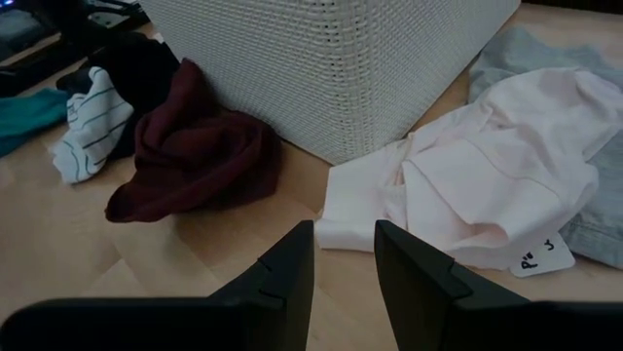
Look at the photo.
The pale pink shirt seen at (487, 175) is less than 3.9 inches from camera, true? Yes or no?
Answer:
no
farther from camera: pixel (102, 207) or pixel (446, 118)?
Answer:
Pixel (102, 207) is deeper.
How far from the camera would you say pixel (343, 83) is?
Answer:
7.6 inches.
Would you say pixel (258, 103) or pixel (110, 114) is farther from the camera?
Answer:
Pixel (110, 114) is further away.
